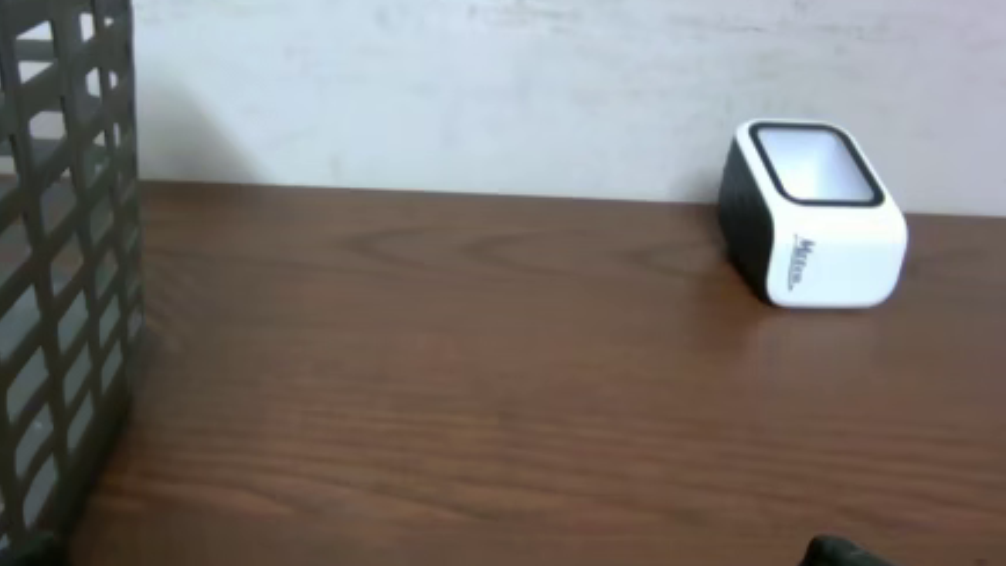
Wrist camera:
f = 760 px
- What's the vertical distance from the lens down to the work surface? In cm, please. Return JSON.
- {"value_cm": 25}
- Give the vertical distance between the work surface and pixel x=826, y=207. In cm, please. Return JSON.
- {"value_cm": 6}
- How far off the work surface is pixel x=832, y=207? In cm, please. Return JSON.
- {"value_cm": 7}
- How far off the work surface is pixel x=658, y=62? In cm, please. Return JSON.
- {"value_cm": 11}
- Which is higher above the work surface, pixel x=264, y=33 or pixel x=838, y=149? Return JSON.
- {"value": "pixel x=264, y=33"}
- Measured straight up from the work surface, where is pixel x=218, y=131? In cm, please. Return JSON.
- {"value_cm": 4}
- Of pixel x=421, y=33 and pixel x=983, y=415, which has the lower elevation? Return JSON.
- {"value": "pixel x=983, y=415"}
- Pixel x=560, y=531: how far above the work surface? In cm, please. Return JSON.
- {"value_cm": 0}
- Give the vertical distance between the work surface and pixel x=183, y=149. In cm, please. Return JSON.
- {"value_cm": 3}
